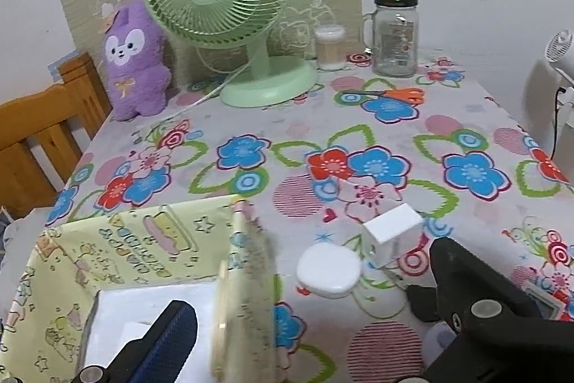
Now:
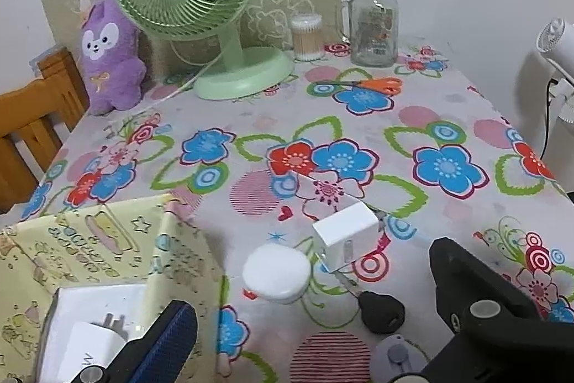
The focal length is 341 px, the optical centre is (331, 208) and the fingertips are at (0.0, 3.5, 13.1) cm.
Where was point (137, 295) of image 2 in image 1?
[189, 295]
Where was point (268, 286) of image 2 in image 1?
[322, 282]
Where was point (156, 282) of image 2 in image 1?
[237, 276]
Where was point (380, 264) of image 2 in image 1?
[422, 260]
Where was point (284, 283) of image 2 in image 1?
[337, 279]
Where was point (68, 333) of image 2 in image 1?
[117, 334]
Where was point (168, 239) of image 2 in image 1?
[243, 237]
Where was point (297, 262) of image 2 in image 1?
[349, 259]
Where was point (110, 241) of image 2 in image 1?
[168, 242]
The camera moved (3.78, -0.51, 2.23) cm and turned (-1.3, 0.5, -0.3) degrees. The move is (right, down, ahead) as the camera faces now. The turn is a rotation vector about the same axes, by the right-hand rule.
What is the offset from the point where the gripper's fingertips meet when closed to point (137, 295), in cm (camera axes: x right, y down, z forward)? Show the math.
In image 1: (189, 295)
Lens distortion: too large to triangulate
Depth by eye ≈ 24.9 cm
Right of the camera ≈ -16.5 cm
Down from the camera ≈ 7.4 cm
Offset = (right, down, depth) - fingertips = (-16.5, 7.4, 24.9) - (0.0, 3.5, 13.1) = (-16.5, 3.9, 11.8) cm
Between the fingers? no
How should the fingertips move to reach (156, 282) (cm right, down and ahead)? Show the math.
In image 1: (237, 276)
Lens distortion: too large to triangulate
Depth by eye ≈ 15.8 cm
Right of the camera ≈ -9.1 cm
Down from the camera ≈ 3.8 cm
Offset = (right, down, depth) - fingertips = (-9.1, 3.8, 15.8) - (0.0, 3.5, 13.1) = (-9.1, 0.3, 2.7) cm
Between the fingers? no
